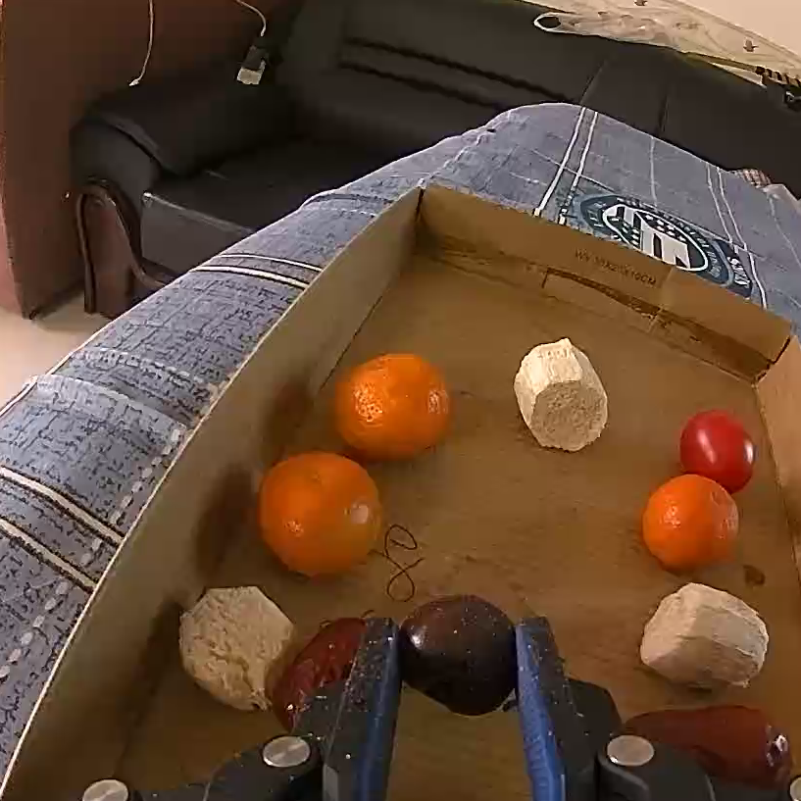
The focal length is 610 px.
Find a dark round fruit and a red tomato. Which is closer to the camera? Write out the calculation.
Dark round fruit: at (458, 642), depth ~ 11.4 cm
Red tomato: at (714, 443), depth ~ 20.4 cm
Depths: 11.4 < 20.4
Closer: dark round fruit
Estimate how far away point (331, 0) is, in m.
1.150
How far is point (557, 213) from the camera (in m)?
0.367
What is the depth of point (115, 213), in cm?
106.4
